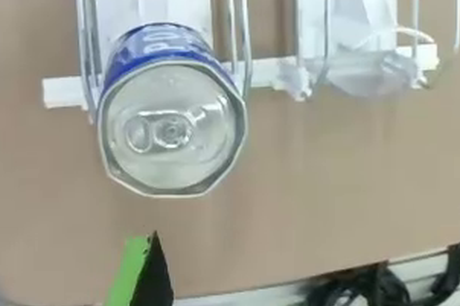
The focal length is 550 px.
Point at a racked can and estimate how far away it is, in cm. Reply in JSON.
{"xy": [171, 108], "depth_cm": 18.1}
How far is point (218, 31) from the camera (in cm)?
31.7
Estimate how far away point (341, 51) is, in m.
0.325
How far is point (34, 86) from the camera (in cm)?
29.6
